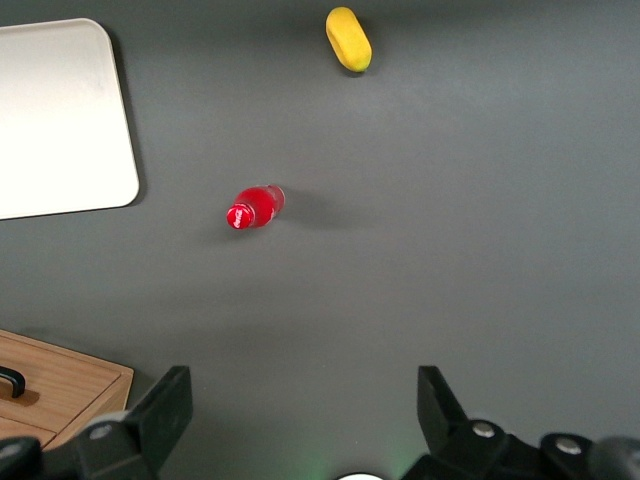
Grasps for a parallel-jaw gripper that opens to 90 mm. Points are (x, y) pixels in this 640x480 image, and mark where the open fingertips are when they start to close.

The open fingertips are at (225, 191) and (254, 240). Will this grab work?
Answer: Yes

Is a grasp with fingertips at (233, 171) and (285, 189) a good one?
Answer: No

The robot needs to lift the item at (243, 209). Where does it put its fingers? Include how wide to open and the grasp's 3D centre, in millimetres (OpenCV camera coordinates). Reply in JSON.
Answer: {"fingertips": [[239, 242], [252, 186]], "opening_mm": 69, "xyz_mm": [-91, -30, 448]}

